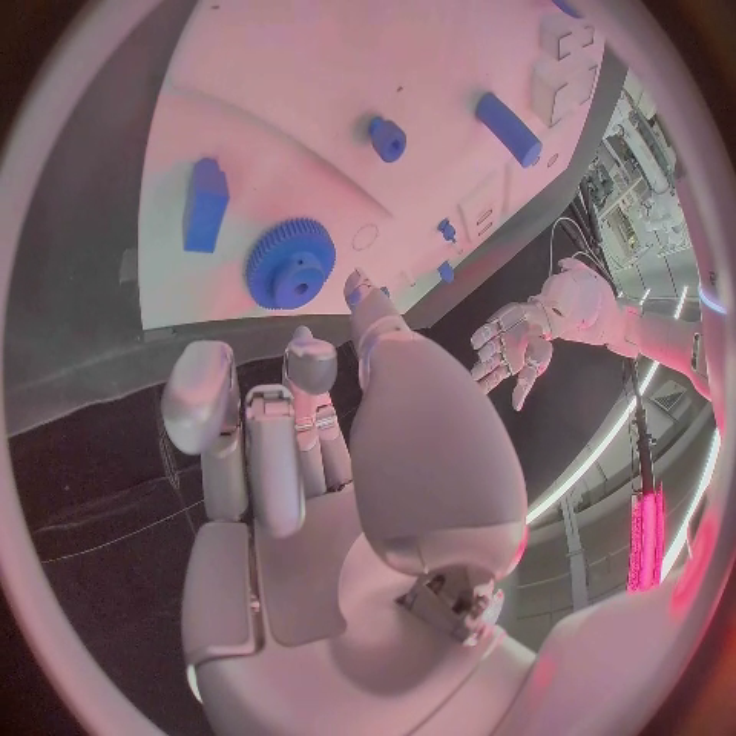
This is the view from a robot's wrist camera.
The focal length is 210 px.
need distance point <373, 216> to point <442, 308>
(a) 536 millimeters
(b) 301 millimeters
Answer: a
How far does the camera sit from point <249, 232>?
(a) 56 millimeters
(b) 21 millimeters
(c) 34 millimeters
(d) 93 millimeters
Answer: d
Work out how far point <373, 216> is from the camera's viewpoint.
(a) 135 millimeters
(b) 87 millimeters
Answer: a
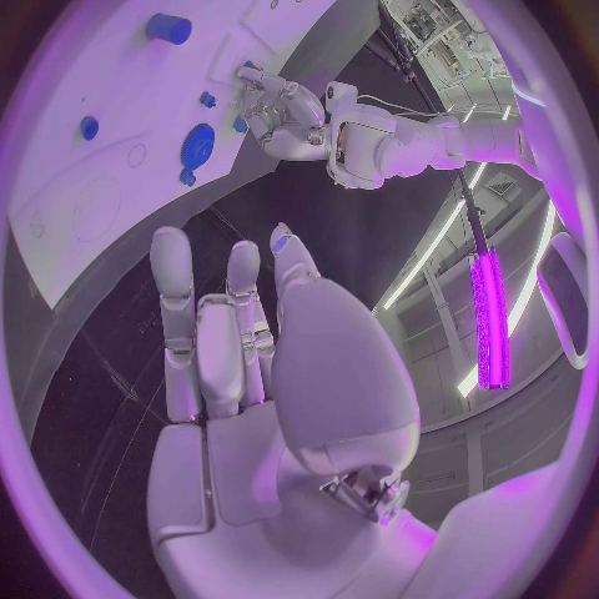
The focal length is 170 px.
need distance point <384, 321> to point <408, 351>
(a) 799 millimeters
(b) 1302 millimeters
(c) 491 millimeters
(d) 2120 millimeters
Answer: a
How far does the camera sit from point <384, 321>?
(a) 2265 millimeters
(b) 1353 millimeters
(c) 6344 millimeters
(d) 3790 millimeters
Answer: a
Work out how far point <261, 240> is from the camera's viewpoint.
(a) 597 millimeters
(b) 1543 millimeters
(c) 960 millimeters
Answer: c
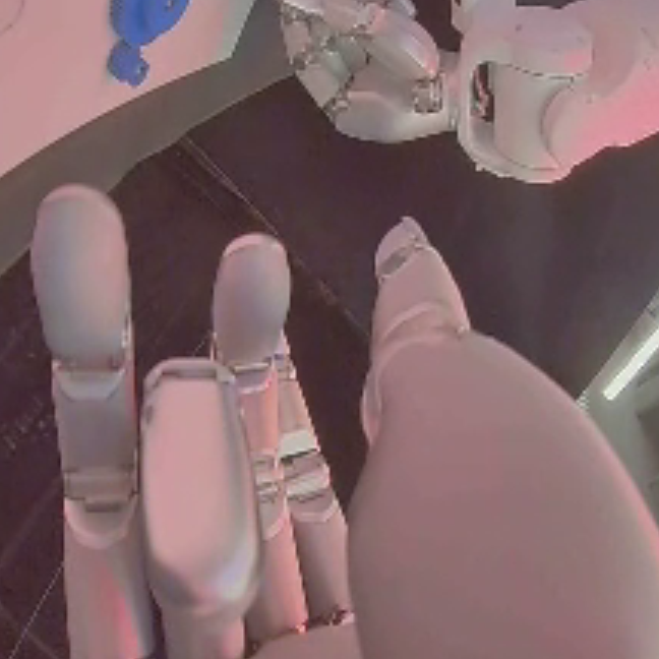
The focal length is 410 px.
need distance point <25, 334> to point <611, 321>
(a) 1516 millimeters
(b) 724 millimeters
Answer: a
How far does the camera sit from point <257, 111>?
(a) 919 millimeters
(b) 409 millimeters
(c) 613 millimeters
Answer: a
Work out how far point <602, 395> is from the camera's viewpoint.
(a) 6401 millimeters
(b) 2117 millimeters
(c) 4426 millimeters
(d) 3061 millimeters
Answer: b
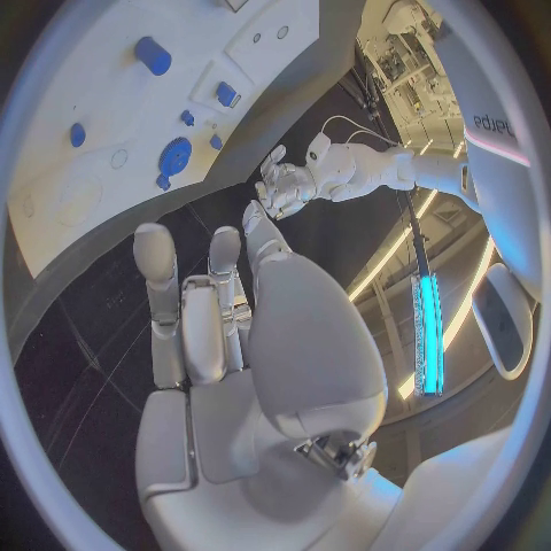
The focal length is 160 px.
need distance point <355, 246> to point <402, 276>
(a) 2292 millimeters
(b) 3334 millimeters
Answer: a
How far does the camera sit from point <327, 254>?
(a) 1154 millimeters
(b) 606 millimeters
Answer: a
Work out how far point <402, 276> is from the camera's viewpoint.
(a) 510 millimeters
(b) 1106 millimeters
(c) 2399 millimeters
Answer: c
